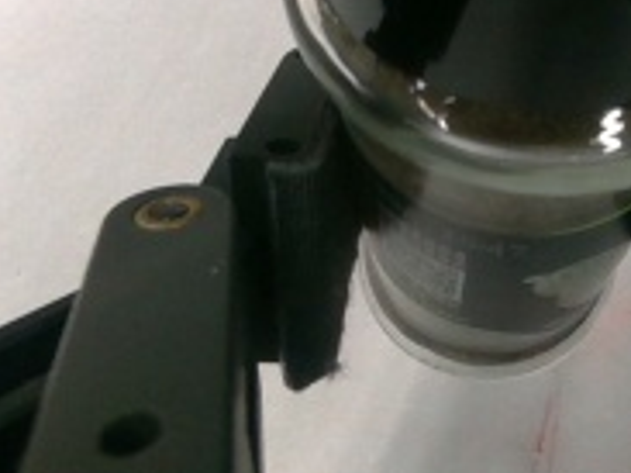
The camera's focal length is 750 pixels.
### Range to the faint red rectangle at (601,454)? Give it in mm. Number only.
169

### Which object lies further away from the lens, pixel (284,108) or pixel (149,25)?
pixel (149,25)

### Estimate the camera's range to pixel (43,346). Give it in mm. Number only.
76

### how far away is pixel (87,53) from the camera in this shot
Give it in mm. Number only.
215

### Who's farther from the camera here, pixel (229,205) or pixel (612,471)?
pixel (612,471)

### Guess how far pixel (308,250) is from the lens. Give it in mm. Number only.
81

